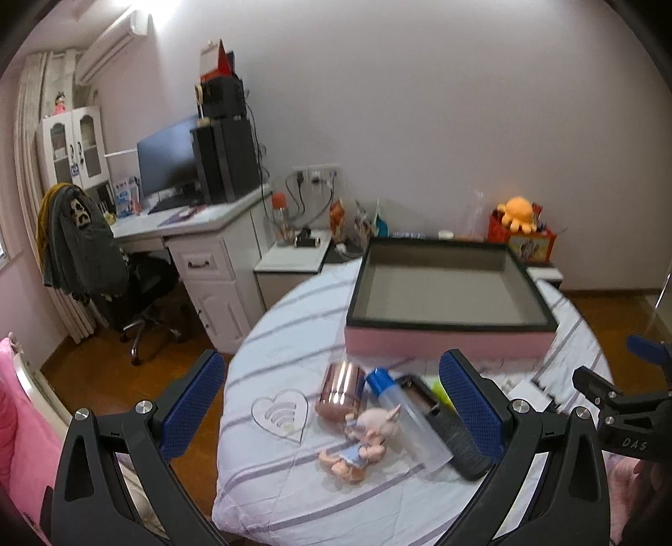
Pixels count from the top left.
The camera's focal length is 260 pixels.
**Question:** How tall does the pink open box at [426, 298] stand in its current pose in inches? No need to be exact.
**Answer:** 2 inches

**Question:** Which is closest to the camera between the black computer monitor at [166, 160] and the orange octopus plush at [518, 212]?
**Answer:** The orange octopus plush

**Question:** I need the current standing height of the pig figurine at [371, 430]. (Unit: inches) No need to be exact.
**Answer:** 2 inches

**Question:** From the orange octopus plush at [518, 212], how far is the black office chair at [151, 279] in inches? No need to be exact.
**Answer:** 73 inches

